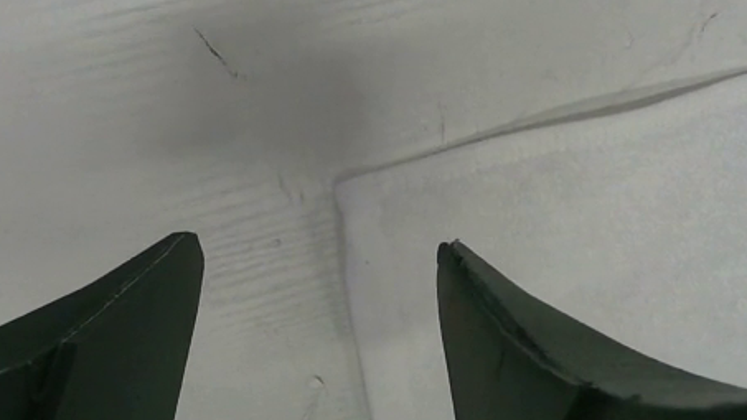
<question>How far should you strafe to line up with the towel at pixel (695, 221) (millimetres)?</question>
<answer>125 right</answer>
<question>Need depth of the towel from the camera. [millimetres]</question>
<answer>218</answer>
